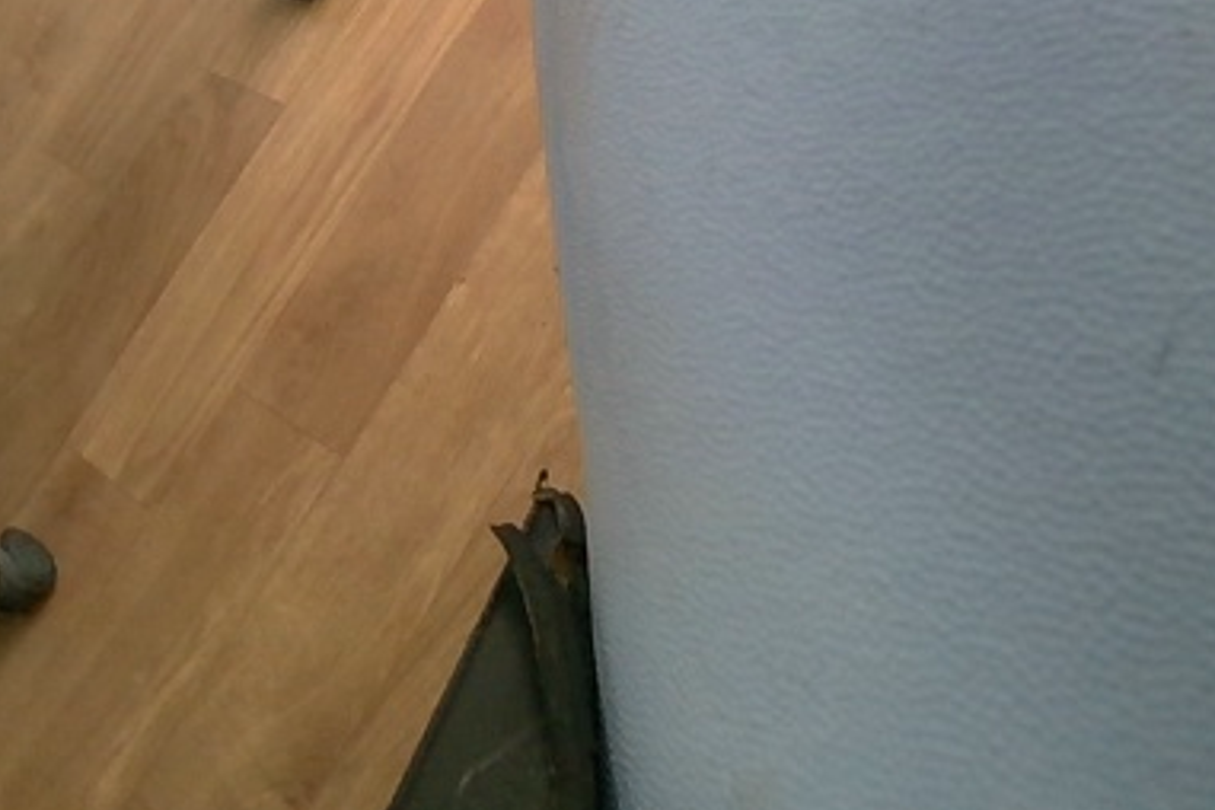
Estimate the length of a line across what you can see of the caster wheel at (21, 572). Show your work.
Real size ≈ 4.7 cm
Opposite edges: (17, 613), (25, 533)
Apparent size = √((25 - 17)² + (613 - 533)²) = 80 px
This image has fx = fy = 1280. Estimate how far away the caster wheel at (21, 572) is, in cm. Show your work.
Distance from the camera = focal length × real size / apparent size = 1280 × 4.7 / 80 = 75.2 cm
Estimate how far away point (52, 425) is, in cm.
82.5
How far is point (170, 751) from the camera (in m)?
0.68
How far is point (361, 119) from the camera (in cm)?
83.2
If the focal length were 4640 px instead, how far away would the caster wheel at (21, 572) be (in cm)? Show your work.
Distance from the camera = focal length × real size / apparent size = 4640 × 4.7 / 80 = 272.6 cm
